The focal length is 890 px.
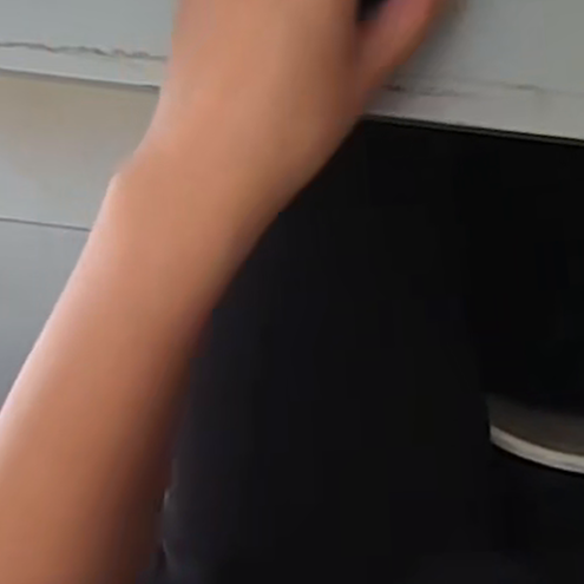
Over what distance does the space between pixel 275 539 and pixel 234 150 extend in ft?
0.77

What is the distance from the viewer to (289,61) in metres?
0.26

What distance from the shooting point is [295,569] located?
437mm

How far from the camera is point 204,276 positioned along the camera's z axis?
10.66 inches

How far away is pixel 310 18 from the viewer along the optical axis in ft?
0.83

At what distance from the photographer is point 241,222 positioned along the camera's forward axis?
0.27 meters

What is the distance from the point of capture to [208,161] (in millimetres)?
263

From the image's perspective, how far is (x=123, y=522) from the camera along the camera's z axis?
28.3 cm

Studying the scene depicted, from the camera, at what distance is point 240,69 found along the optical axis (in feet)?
0.85

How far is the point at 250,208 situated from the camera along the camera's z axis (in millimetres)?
270

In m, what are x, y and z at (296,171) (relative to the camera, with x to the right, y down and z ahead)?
(0.002, -0.038, 0.274)

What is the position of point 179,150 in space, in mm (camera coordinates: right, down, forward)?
(-34, -43, 267)

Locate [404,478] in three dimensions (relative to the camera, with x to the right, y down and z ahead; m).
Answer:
(0.057, 0.090, 0.466)

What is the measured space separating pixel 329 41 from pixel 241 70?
28 mm
